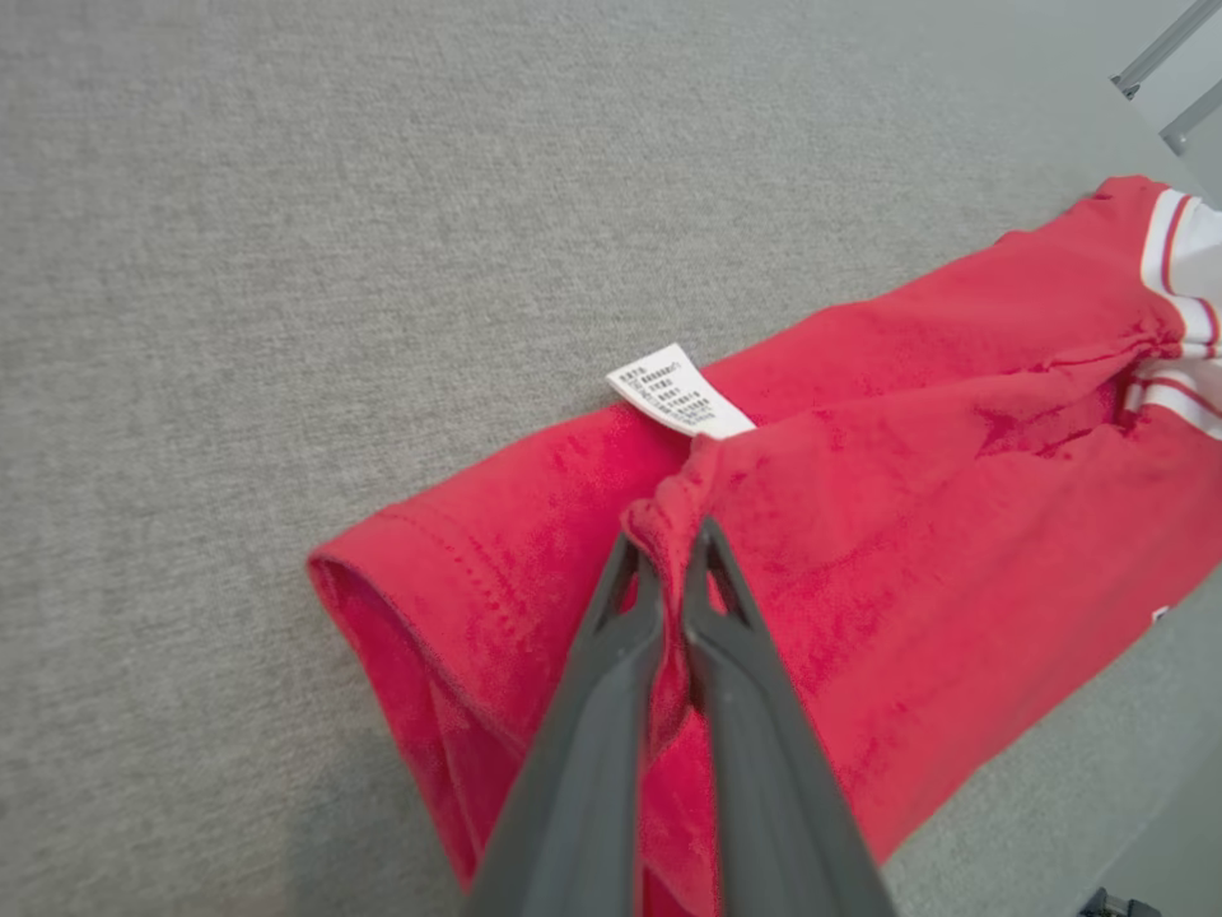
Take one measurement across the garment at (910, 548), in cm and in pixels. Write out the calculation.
Actual size ≈ 12.9 cm
Edges: (809, 317), (1000, 750)
Apparent size = √((1000 − 809)² + (750 − 317)²) = 473 px
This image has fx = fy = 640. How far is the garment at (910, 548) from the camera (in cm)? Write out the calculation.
Depth = focal length × actual size ÷ apparent size = 640 × 12.9 ÷ 473 = 17.5 cm
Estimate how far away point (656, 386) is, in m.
0.15
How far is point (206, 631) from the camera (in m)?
0.11
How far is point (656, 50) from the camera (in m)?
0.23
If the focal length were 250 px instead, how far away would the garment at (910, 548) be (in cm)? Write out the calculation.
Depth = focal length × actual size ÷ apparent size = 250 × 12.9 ÷ 473 = 6.8 cm
